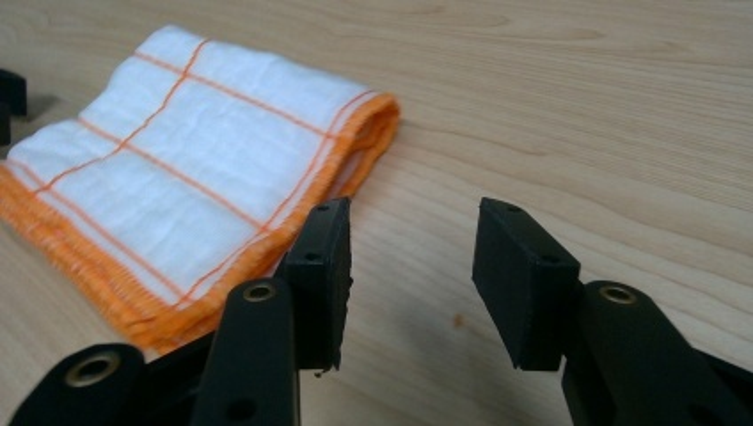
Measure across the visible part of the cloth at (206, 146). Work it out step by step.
Actual size ~ 12.4 cm
Edge pixels: (71, 278), (293, 62)
Size in pixels = sqrt((293 - 71)**2 + (278 - 62)**2) = 310 px
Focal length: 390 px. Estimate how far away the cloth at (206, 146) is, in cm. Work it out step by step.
Distance from the camera = focal length * actual size / size in pixels = 390 * 12.4 / 310 = 15.6 cm
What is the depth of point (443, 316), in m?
0.130
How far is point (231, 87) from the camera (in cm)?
17.4
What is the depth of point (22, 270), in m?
0.165
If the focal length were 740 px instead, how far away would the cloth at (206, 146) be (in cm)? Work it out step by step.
Distance from the camera = focal length * actual size / size in pixels = 740 * 12.4 / 310 = 29.6 cm
